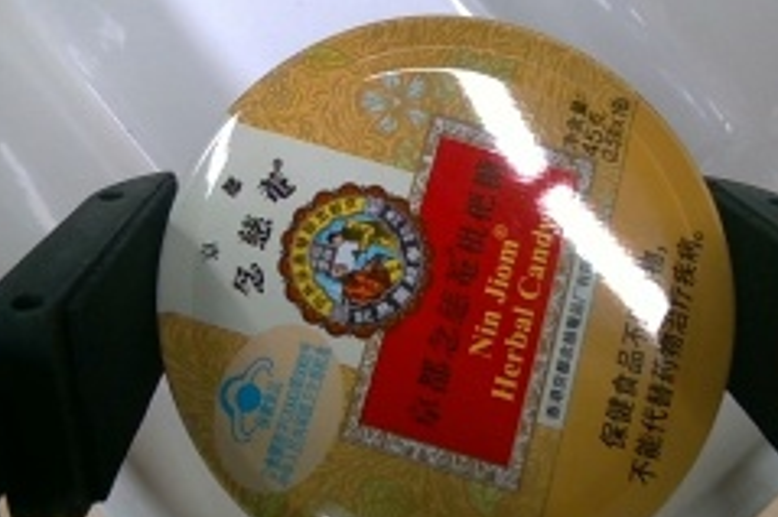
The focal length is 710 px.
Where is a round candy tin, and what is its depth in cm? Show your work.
Position in the image: (447, 274)
Edges: (161, 299), (730, 299)
Size in pixels = 730 - 161 = 569 px
True size ≈ 6.8 cm
Depth = focal length · true size / size in pixels = 710 · 6.8 / 569 = 8.5 cm
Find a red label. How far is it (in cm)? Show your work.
Position in the image: (457, 359)
Edges: (434, 443), (512, 171)
Size in pixels = √((512 - 434)² + (443 - 171)²) = 283 px
True size ≈ 3.3 cm
Depth = focal length · true size / size in pixels = 710 · 3.3 / 283 = 8.3 cm
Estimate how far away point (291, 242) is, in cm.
8.4
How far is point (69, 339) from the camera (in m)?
0.066
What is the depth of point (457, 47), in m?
0.087
